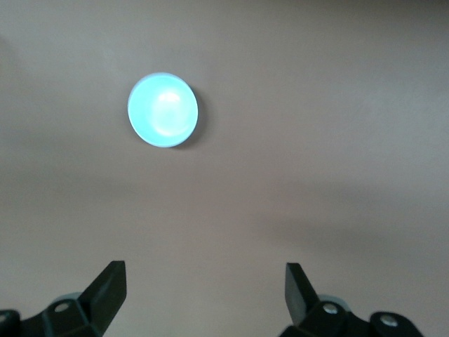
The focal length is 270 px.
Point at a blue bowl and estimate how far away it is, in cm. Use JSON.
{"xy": [163, 107], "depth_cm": 49.1}
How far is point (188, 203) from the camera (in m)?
0.528
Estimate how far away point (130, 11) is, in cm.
47.1
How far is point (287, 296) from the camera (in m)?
0.142
